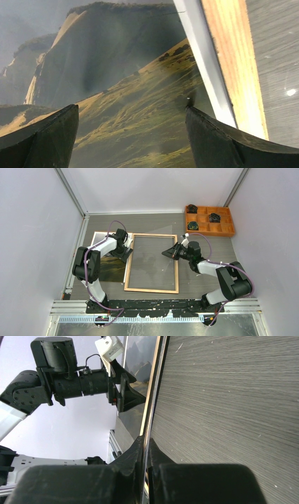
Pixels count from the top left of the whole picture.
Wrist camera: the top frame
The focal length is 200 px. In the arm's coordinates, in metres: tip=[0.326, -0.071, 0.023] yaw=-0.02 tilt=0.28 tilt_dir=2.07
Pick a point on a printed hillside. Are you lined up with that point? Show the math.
Printed hillside: at (115, 65)
Going straight down, the gripper lands at: (133, 101)
Offset right in the image: about -0.013 m
Offset up in the image: about 0.033 m
Image right, in the arm's axes = (cos(yaw), sin(yaw)) = (cos(-0.02), sin(-0.02)) = (1.000, -0.020)
Image up, in the arm's axes = (-sin(yaw), cos(yaw)) = (0.020, 1.000)
Move = offset right * image right + offset up * image up = -0.013 * (1.000, -0.020) + 0.033 * (0.020, 1.000) = (-0.012, 0.033) m
Target = tip + move = (0.326, -0.071) + (-0.012, 0.033) = (0.314, -0.038) m
Length of the move = sqrt((-0.012)^2 + 0.033^2) = 0.035 m
Lined up (within 0.02 m)? 0.035 >= 0.02, so no
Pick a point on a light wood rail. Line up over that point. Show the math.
Light wood rail: at (228, 43)
Going straight down, the gripper lands at: (133, 101)
Offset right in the image: about 0.051 m
Offset up in the image: about 0.061 m
Image right, in the arm's axes = (cos(yaw), sin(yaw)) = (cos(-0.02), sin(-0.02)) = (1.000, -0.020)
Image up, in the arm's axes = (-sin(yaw), cos(yaw)) = (0.020, 1.000)
Move = offset right * image right + offset up * image up = 0.051 * (1.000, -0.020) + 0.061 * (0.020, 1.000) = (0.052, 0.060) m
Target = tip + move = (0.326, -0.071) + (0.052, 0.060) = (0.378, -0.011) m
Length of the move = sqrt(0.052^2 + 0.060^2) = 0.079 m
Lined up before the move (within 0.02 m)? 0.079 >= 0.02, so no
